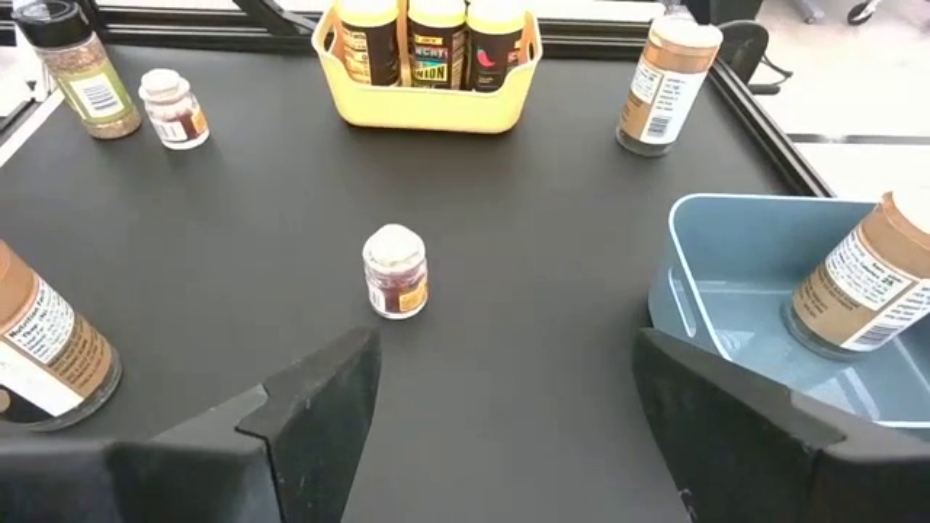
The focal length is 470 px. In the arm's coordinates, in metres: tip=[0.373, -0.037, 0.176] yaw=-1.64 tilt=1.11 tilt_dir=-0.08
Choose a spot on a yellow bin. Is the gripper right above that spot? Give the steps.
Yellow bin: pixel (401, 108)
Where the gripper would land: below the picture
Error right in the picture ≈ -0.070 m
Error up in the picture ≈ 0.341 m
Picture right, in the arm's axes = (cos(yaw), sin(yaw)) = (cos(-1.64), sin(-1.64)) = (-0.069, -0.998)
Picture up, in the arm's axes = (-sin(yaw), cos(yaw)) = (0.998, -0.069)
Move = error right · picture right + error up · picture up = -0.070 · (-0.069, -0.998) + 0.341 · (0.998, -0.069) = (0.345, 0.046) m
Goal = tip + move = (0.373, -0.037) + (0.345, 0.046) = (0.718, 0.009) m
Length of the move = √(0.345² + 0.046²) = 0.348 m
Lined up (within 0.02 m)? 0.348 ≥ 0.02, so no
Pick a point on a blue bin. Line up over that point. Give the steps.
Blue bin: pixel (750, 241)
Where the gripper would land: below the picture
Error right in the picture ≈ 0.191 m
Error up in the picture ≈ 0.175 m
Picture right, in the arm's axes = (cos(yaw), sin(yaw)) = (cos(-1.64), sin(-1.64)) = (-0.069, -0.998)
Picture up, in the arm's axes = (-sin(yaw), cos(yaw)) = (0.998, -0.069)
Move = error right · picture right + error up · picture up = 0.191 · (-0.069, -0.998) + 0.175 · (0.998, -0.069) = (0.161, -0.203) m
Goal = tip + move = (0.373, -0.037) + (0.161, -0.203) = (0.534, -0.240) m
Length of the move = √(0.161² + (-0.203)²) = 0.259 m
Lined up before the move (within 0.02 m)? 0.259 ≥ 0.02, so no
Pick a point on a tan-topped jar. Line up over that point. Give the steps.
Tan-topped jar: pixel (60, 358)
Where the gripper would land: below the picture
Error right in the picture ≈ -0.213 m
Error up in the picture ≈ 0.063 m
Picture right, in the arm's axes = (cos(yaw), sin(yaw)) = (cos(-1.64), sin(-1.64)) = (-0.069, -0.998)
Picture up, in the arm's axes = (-sin(yaw), cos(yaw)) = (0.998, -0.069)
Move = error right · picture right + error up · picture up = -0.213 · (-0.069, -0.998) + 0.063 · (0.998, -0.069) = (0.078, 0.208) m
Goal = tip + move = (0.373, -0.037) + (0.078, 0.208) = (0.451, 0.171) m
Length of the move = √(0.078² + 0.208²) = 0.222 m
Lined up before the move (within 0.02 m)? 0.222 ≥ 0.02, so no
